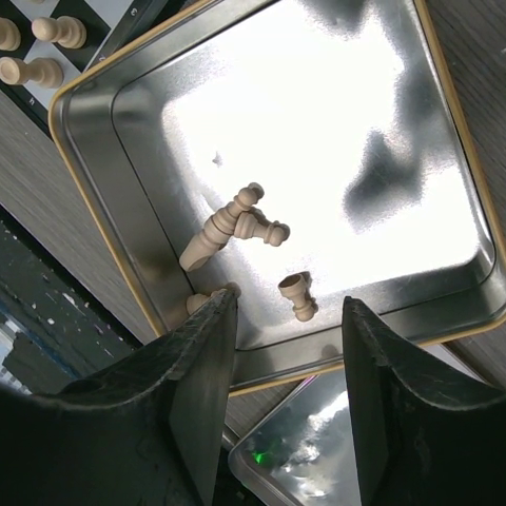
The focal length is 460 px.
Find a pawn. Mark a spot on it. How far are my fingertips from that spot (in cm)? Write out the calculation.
Where the fingertips would meet: at (286, 306), depth ≈ 14.9 cm
Pawn: at (61, 31), depth ≈ 23.3 cm
Ahead = object depth - fingertip depth = 23.3 - 14.9 = 8.4 cm
Right of the fingertips ≈ -11.8 cm
Down from the fingertips ≈ -13.2 cm
Total distance = sqrt(ahead^2 + right^2 + down^2) = sqrt(8.4^2 + (-11.8)^2 + (-13.2)^2) = 19.6 cm
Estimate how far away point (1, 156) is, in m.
0.305
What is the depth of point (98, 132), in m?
0.258
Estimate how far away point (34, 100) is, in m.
0.269
